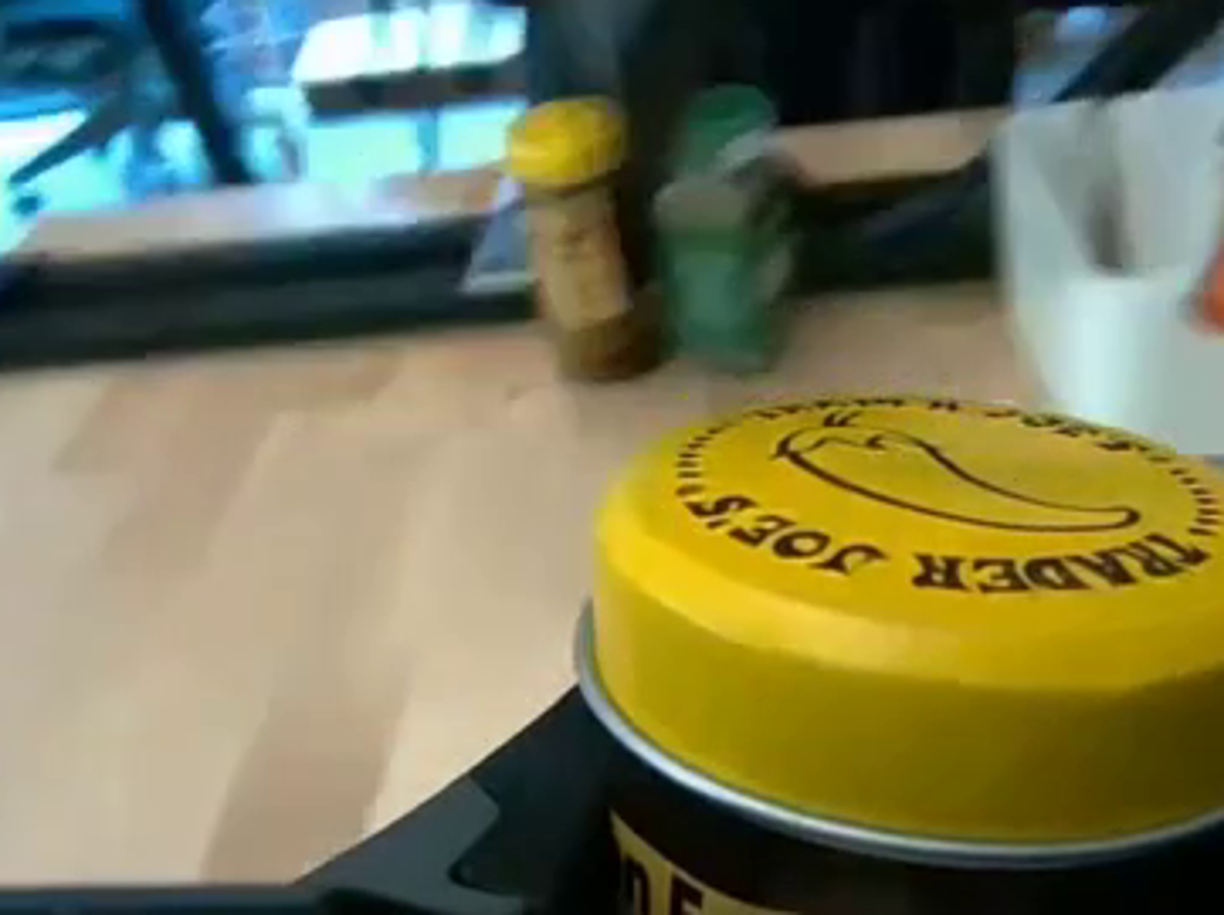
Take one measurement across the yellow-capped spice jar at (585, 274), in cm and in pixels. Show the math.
True size: about 11.0 cm
Edges: (559, 103), (602, 378)
Size in the image = sqrt((602 - 559)^2 + (378 - 103)^2) = 278 px
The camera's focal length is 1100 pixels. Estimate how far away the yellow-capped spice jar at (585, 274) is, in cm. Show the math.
Distance from the camera = focal length * true size / size in the image = 1100 * 11.0 / 278 = 43.5 cm
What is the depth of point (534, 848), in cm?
6.5
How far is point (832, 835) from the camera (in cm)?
6.3
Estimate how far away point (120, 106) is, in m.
2.653
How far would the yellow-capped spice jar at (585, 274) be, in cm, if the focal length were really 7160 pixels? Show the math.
Distance from the camera = focal length * true size / size in the image = 7160 * 11.0 / 278 = 283.3 cm
